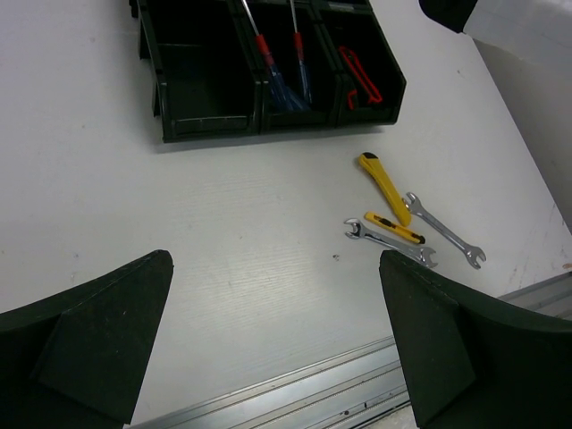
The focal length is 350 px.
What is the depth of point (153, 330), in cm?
13.0
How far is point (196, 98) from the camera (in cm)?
46.0
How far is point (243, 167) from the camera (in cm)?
45.4
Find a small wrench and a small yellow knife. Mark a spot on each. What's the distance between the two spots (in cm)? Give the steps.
Small wrench: at (360, 230), depth ≈ 48.6 cm
Small yellow knife: at (370, 163), depth ≈ 52.0 cm
Offset across the image ≈ 10.1 cm
Depth offset = 52.0 - 48.6 = 3.4 cm
Distance = sqrt(offset across the image^2 + depth offset^2) = sqrt(10.1^2 + 3.4^2) = 10.7 cm
